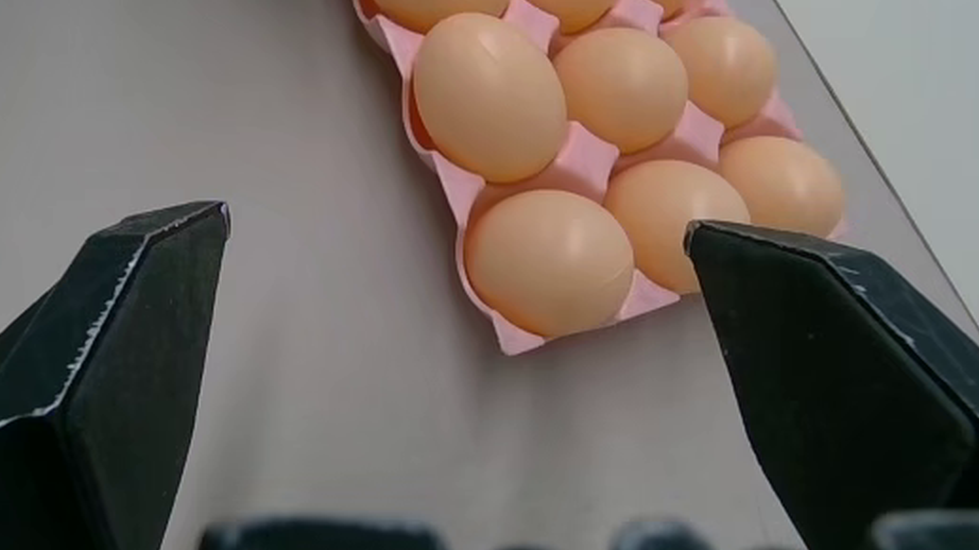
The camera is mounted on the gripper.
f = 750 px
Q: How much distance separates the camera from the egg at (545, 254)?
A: Approx. 190 mm.
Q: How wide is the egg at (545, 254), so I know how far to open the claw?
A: Approx. 43 mm.
